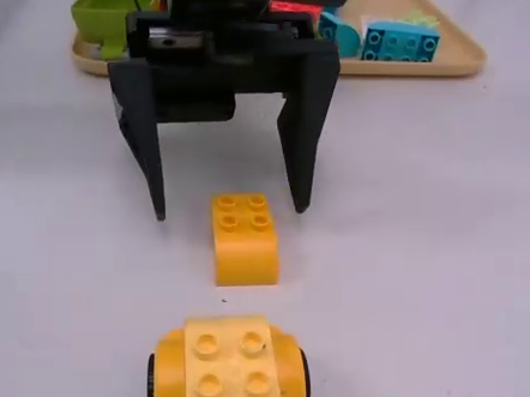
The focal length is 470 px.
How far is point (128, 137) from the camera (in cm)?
27.1
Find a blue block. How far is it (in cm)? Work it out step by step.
Location: (390, 41)
Opposite edges: (365, 40), (438, 43)
Span in pixels = √((438 - 365)² + (43 - 40)²) = 73 px
True span ≈ 6.1 cm
Depth = focal length · true span / span in pixels = 470 · 6.1 / 73 = 39.3 cm
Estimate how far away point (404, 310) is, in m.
0.233
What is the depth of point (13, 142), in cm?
32.7
